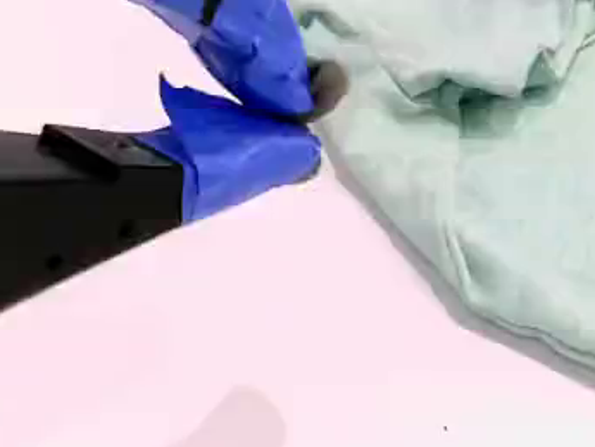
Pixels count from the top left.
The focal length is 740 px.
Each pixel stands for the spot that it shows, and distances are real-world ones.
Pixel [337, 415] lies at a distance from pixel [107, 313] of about sixty-nine millimetres.
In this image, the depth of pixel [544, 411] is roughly one hundred fifty-eight millimetres.
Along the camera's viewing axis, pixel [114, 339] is one hundred ninety-one millimetres out.
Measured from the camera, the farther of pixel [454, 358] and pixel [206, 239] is pixel [206, 239].
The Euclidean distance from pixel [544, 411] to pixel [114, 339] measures one hundred two millimetres.
